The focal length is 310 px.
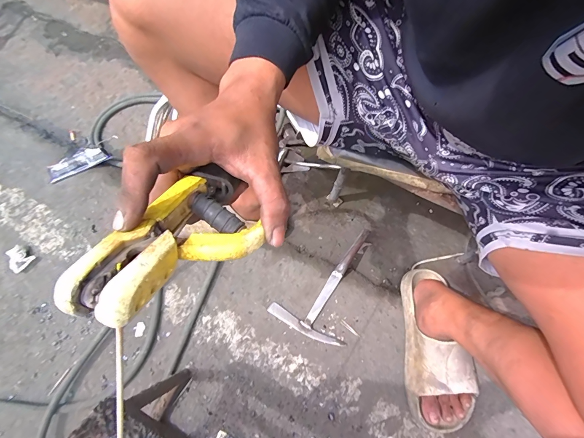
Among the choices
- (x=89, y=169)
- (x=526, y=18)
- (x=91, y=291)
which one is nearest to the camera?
(x=91, y=291)

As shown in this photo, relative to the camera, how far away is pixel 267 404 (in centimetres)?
61.1

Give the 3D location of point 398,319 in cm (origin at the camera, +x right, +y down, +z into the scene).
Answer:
(22.8, 21.4, 67.4)

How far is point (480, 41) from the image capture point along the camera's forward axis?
23.1 cm

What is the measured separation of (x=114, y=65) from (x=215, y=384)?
1045mm

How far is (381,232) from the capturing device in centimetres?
79.9

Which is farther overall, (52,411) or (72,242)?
(72,242)

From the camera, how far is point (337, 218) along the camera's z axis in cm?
82.2

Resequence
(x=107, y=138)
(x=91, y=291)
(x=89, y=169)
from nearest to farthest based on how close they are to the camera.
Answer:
(x=91, y=291)
(x=89, y=169)
(x=107, y=138)

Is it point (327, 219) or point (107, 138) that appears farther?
point (107, 138)

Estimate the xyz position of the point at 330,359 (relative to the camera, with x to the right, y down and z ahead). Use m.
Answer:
(0.078, 0.284, 0.640)

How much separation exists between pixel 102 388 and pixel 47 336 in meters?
0.173

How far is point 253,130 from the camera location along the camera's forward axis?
25.0 centimetres

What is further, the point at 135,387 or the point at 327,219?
the point at 327,219

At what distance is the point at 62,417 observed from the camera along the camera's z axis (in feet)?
2.006

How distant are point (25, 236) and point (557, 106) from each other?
0.993 meters

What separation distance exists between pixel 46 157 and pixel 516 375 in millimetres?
1099

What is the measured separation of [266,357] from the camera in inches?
25.29

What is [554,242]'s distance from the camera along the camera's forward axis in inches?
12.59

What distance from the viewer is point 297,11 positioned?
0.967ft

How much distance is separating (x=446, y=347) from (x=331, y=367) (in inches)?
8.67

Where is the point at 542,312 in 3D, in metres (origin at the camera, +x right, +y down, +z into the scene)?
(0.256, 0.096, 0.319)

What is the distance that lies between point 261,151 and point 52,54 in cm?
126.0
